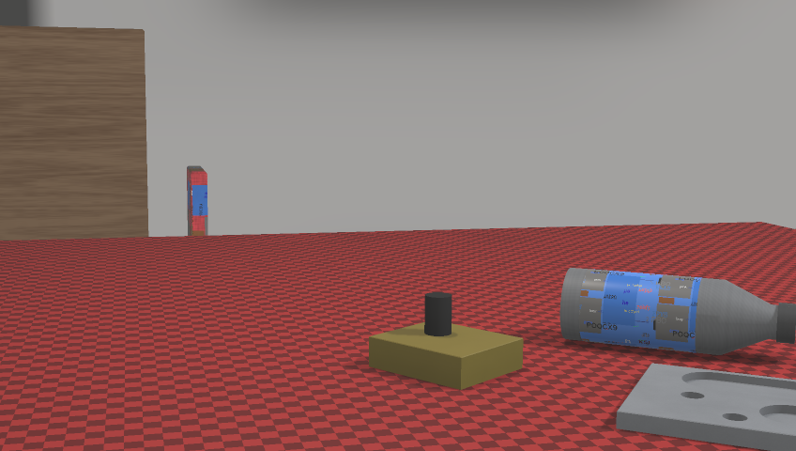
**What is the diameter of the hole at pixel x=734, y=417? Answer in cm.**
1.4 cm

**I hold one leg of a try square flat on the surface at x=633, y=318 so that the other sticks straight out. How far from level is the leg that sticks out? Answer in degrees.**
2 degrees

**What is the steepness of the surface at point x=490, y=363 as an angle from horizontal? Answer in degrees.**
90 degrees

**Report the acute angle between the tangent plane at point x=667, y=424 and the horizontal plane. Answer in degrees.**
90 degrees

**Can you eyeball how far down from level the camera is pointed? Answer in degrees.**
8 degrees

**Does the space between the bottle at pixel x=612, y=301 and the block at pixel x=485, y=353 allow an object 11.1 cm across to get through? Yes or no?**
no

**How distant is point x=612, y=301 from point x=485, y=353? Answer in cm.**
13.7 cm

